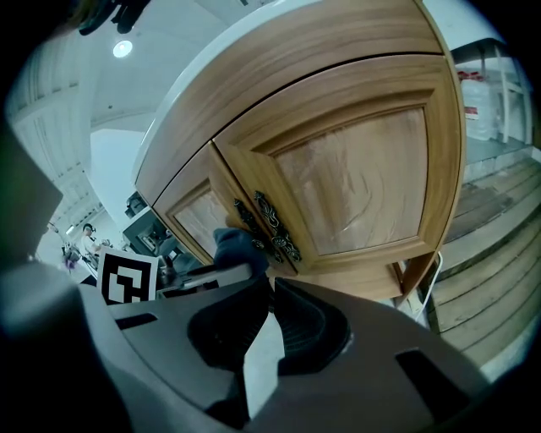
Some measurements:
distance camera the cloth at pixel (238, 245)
18.5 centimeters

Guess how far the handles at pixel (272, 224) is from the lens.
17.6 centimeters

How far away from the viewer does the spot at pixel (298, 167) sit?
13.2 centimeters

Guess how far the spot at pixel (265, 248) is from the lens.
19.6 centimeters

